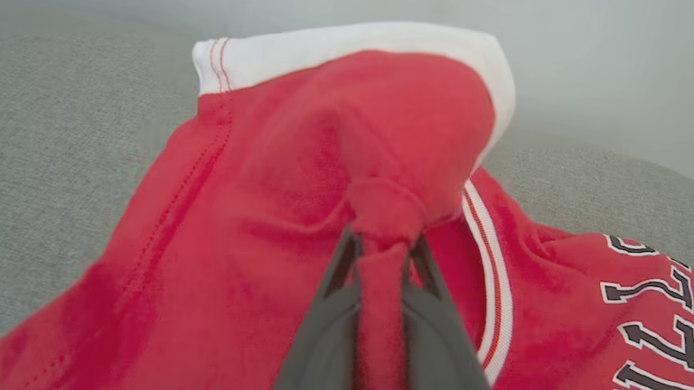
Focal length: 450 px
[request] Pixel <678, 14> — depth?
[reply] About 346 millimeters.
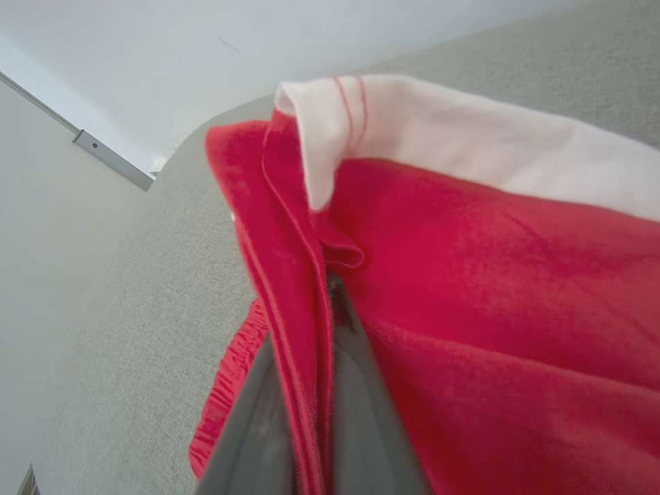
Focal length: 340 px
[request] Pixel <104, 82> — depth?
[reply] About 589 millimeters.
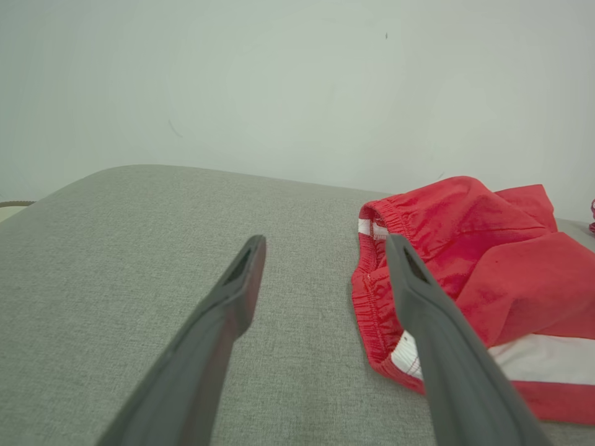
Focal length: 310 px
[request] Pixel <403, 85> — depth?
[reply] About 530 millimeters.
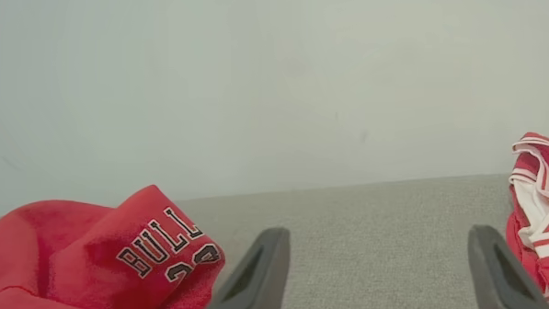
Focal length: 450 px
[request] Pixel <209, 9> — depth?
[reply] About 581 millimeters.
